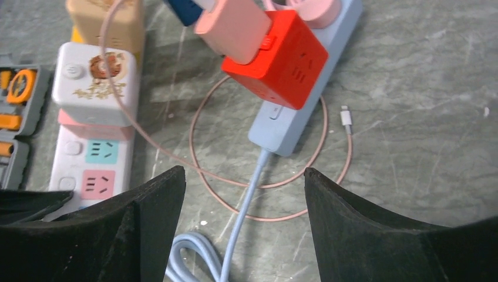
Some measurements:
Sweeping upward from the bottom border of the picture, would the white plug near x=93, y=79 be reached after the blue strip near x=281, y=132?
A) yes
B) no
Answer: A
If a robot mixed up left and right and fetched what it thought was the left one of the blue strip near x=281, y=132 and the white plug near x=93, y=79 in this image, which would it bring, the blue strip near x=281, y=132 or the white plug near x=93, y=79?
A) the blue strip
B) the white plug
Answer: A
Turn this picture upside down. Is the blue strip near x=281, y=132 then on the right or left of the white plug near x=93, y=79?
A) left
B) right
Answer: A
